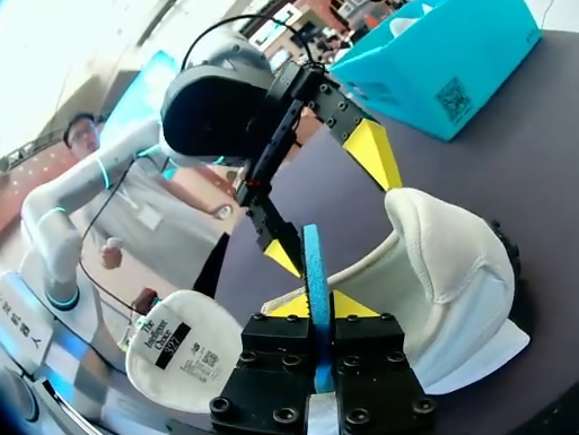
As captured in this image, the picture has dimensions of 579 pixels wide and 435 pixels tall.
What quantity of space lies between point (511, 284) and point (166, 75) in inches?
66.76

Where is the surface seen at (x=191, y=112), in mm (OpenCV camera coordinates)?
(-70, -70, 142)

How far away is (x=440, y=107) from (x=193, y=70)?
250 mm

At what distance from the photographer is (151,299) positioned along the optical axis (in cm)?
172.1

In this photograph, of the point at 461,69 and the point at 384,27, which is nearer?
the point at 461,69

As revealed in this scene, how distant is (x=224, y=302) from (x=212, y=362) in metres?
0.44

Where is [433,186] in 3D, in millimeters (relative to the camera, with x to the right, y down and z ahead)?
(154, -32, 220)

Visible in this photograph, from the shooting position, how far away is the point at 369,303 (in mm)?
134

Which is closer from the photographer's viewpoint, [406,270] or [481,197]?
[406,270]

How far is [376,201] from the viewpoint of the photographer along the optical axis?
29.5 centimetres

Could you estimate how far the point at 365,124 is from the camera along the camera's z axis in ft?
0.37

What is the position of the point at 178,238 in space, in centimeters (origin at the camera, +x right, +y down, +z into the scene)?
(-47.9, 9.5, 94.6)

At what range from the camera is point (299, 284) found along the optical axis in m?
0.33

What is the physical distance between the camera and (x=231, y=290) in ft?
1.81

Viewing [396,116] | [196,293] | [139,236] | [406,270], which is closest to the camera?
[406,270]

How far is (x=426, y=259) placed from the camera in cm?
7.1

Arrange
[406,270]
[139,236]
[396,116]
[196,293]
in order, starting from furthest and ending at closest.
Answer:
1. [139,236]
2. [396,116]
3. [196,293]
4. [406,270]

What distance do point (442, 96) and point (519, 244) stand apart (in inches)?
7.14

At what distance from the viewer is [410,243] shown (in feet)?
0.25

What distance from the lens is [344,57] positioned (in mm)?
464

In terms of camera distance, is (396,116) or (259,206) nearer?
(259,206)

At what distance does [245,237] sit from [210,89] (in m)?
0.60

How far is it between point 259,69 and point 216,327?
221mm
